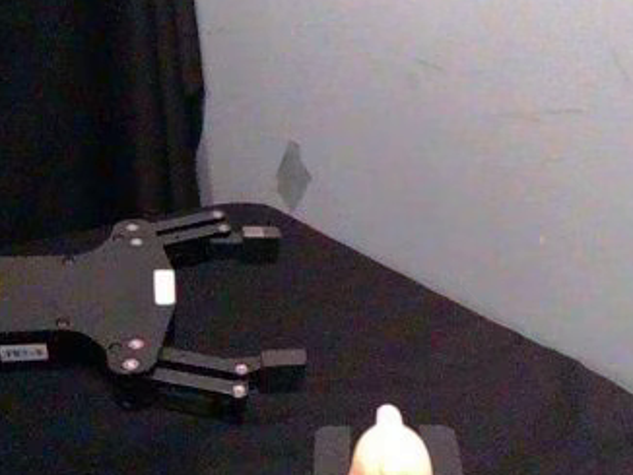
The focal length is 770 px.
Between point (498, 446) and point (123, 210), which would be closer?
point (498, 446)

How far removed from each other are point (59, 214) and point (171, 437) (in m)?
0.56

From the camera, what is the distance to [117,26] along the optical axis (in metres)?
0.90

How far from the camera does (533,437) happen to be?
43.5cm

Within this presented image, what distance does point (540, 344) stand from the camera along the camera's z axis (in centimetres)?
54.4

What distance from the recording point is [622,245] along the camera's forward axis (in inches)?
18.39

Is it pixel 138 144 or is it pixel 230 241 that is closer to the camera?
pixel 230 241

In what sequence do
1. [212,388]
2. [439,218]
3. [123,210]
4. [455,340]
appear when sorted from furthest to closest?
1. [123,210]
2. [439,218]
3. [455,340]
4. [212,388]

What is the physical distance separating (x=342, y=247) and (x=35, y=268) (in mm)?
427

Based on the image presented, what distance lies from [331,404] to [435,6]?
11.80 inches

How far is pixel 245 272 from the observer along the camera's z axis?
68.0cm

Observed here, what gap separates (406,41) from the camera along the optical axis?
0.60 m

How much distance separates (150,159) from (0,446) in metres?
0.53

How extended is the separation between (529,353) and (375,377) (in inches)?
4.31

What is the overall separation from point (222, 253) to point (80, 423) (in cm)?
18.4

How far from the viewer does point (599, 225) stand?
47.9 centimetres

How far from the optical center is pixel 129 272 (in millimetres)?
327

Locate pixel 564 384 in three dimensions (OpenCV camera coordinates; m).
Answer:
(0.158, 0.094, 0.485)

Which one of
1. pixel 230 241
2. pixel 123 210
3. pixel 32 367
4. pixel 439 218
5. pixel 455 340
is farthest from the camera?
pixel 123 210

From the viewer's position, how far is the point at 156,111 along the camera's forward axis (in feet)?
3.05

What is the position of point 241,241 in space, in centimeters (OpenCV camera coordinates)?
(-3.5, 0.2, 36.2)

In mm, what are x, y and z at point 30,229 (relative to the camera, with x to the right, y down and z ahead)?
(-345, -10, 935)

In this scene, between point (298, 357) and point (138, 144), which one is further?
point (138, 144)
